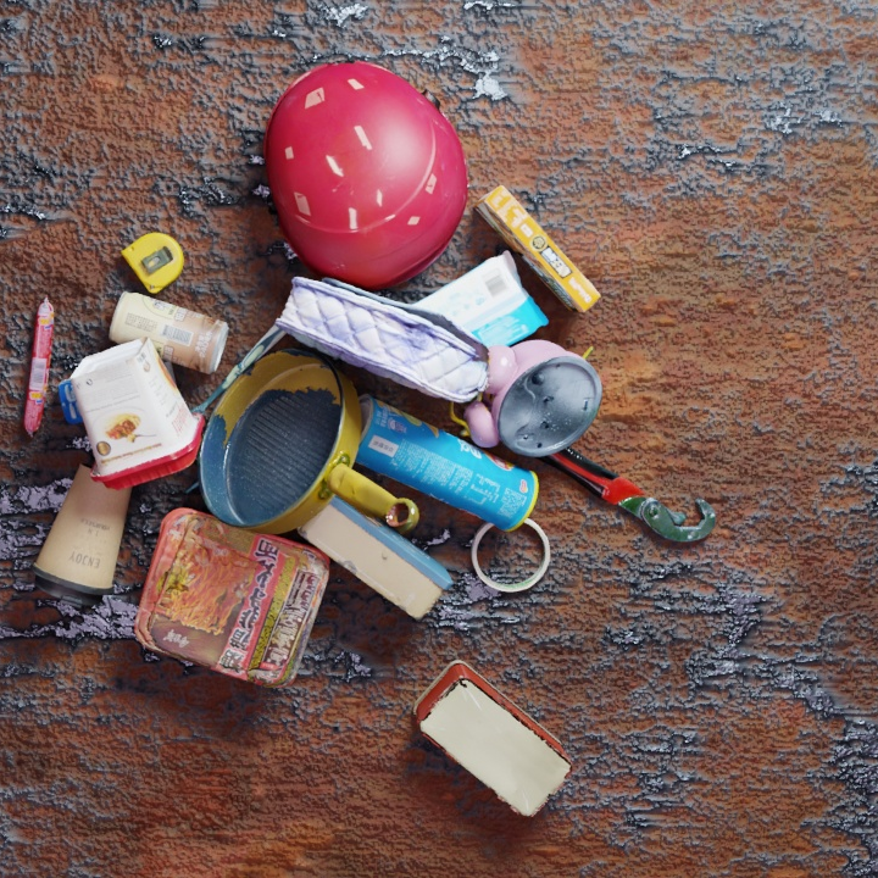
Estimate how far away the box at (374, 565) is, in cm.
120.1
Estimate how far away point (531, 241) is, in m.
1.143
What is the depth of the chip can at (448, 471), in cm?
116.6
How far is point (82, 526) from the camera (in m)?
1.159
